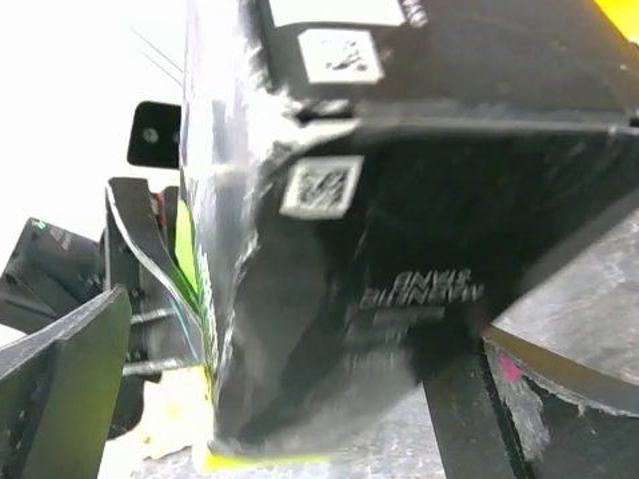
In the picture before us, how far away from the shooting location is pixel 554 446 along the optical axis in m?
0.079

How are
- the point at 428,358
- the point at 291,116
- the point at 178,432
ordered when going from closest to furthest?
the point at 291,116
the point at 428,358
the point at 178,432

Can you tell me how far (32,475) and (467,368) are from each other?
8.5 cm

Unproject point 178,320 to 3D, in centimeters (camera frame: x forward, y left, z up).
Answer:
(21.4, 5.9, -3.4)

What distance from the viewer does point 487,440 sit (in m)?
0.101

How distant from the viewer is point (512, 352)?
99mm

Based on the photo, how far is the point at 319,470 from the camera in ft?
1.641

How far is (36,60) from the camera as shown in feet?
2.664

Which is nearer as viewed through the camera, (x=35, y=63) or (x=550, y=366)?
(x=550, y=366)

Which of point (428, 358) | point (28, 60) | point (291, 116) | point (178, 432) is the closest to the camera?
point (291, 116)

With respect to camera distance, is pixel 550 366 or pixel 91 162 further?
pixel 91 162

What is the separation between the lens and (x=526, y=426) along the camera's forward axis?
0.087m

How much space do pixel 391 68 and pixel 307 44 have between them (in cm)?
1.1

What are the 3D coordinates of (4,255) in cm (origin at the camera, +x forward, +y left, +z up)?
(74.5, 47.3, -2.4)

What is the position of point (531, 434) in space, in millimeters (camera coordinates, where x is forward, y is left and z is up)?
(85, -33, -31)

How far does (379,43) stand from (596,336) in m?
0.385

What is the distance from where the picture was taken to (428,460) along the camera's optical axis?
42.6cm

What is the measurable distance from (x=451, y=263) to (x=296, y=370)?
0.040 m

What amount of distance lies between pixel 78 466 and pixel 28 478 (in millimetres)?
24

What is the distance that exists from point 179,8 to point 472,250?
90.2 cm

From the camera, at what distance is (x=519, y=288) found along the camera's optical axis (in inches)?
3.64

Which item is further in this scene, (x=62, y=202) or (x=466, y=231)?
(x=62, y=202)

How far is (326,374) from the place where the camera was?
4.18 inches
